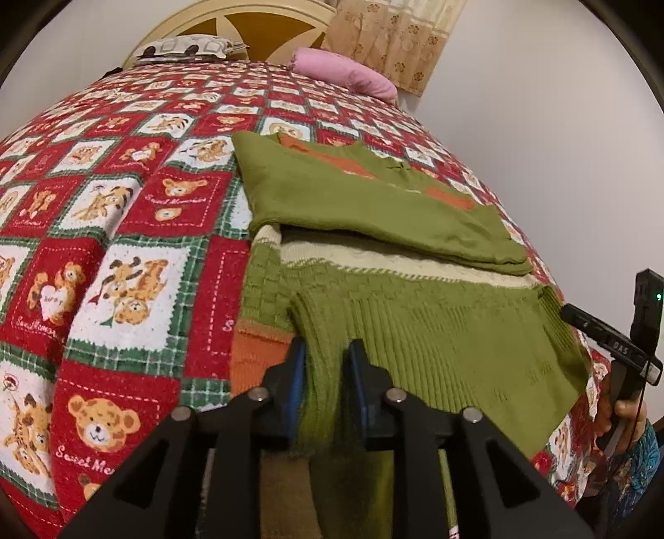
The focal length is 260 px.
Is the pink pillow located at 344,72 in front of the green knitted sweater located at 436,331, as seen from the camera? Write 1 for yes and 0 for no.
0
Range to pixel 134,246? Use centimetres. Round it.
The camera is 13 centimetres from pixel 134,246.
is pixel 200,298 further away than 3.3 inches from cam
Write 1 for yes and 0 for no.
1
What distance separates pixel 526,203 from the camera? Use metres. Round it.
Maybe 1.10 metres.
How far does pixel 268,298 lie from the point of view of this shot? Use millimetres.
About 128 millimetres.
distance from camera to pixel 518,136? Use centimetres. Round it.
Roughly 104 centimetres from the viewpoint.
